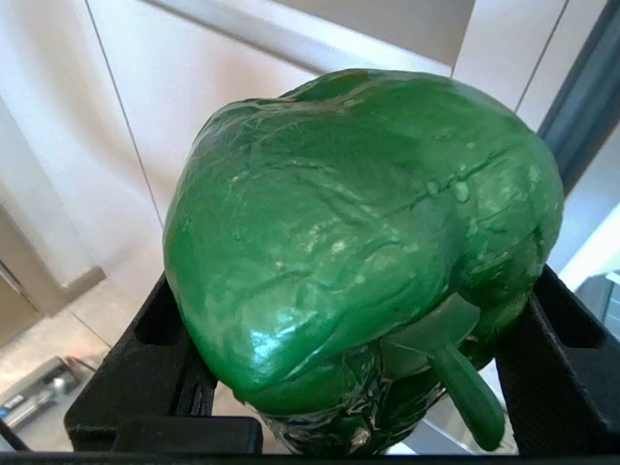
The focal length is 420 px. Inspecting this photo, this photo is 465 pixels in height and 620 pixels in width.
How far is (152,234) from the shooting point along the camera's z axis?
88.6 centimetres

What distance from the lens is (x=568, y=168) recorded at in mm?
272

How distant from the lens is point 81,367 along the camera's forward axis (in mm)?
1344

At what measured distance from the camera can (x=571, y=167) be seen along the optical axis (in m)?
0.27

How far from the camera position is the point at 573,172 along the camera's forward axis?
0.27 m
